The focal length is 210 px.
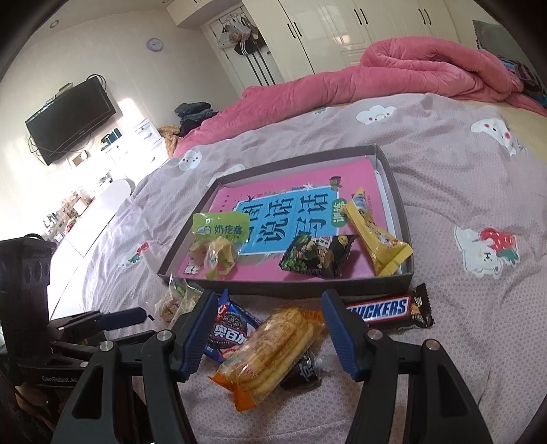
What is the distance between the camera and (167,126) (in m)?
1.571

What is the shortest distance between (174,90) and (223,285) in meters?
2.648

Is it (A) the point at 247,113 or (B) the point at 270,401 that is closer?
(B) the point at 270,401

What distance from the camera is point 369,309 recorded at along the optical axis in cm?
14.7

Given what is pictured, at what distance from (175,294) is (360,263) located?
0.202 meters

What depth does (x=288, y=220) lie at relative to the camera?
272 mm

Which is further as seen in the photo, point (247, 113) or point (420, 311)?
point (247, 113)

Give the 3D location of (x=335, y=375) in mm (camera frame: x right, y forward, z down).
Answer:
(49, 131, 105)

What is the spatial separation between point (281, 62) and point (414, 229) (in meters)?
2.718

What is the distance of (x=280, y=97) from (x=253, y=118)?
128mm

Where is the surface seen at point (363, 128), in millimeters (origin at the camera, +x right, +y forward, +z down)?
(179, 337, -213)

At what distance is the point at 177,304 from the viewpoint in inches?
8.43

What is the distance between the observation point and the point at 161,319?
215 mm

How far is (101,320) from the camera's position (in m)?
0.152

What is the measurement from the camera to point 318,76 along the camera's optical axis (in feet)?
1.865

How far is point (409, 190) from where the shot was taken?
219 millimetres

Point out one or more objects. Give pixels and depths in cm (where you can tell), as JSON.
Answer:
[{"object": "grey tray", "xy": [391, 191], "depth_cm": 21.5}, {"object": "small dark wrapped sweet", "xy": [304, 372], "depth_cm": 12.9}, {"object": "TV", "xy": [68, 120]}, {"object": "green-labelled candy bag", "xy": [217, 233], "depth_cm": 26.3}, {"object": "blue cookie pack", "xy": [229, 327], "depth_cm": 16.7}, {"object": "yellow bar", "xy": [379, 239], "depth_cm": 16.5}]

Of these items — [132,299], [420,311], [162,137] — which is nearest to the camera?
[420,311]
